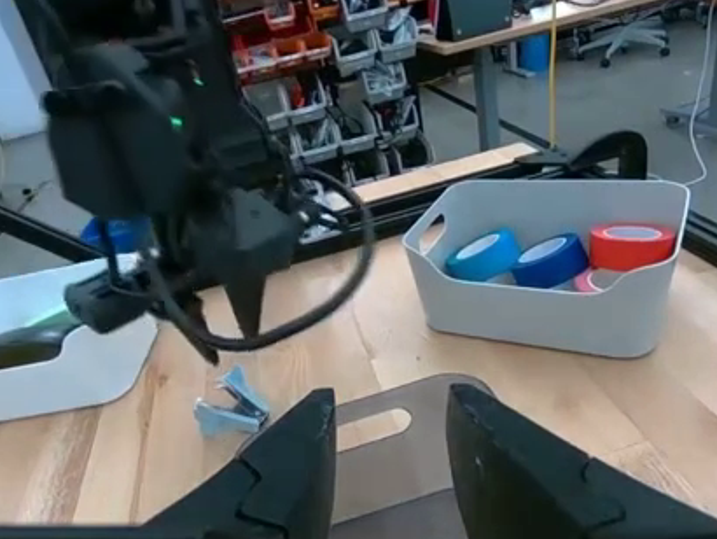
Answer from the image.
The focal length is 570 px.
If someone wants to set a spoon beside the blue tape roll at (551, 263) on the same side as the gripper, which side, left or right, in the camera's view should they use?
Left.
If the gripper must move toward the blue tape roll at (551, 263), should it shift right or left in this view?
Right.
